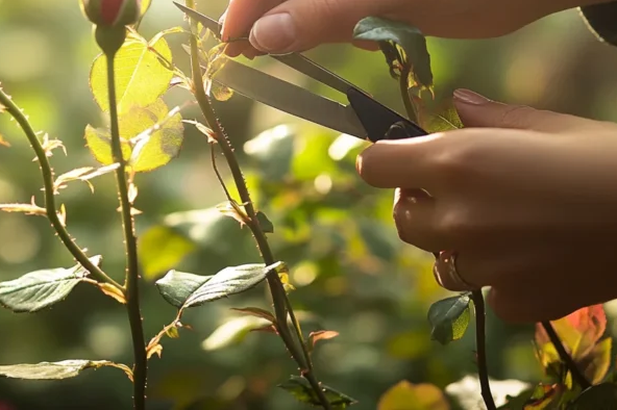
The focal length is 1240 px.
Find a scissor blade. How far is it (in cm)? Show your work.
Pixel: (284, 58)
Edges: (174, 3), (360, 91)
Size in the image = √((360 − 174)² + (91 − 3)²) = 206 px
True size ≈ 8.6 cm
Distance from the camera = focal length × true size ÷ size in the image = 1240 × 8.6 ÷ 206 = 51.8 cm
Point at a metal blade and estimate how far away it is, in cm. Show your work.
Pixel: (288, 97)
Edges: (215, 63), (365, 131)
Size in the image = √((365 − 215)² + (131 − 63)²) = 165 px
True size ≈ 6.9 cm
Distance from the camera = focal length × true size ÷ size in the image = 1240 × 6.9 ÷ 165 = 51.9 cm
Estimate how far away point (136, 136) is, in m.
0.477
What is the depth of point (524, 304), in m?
0.469
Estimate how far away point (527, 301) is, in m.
0.468
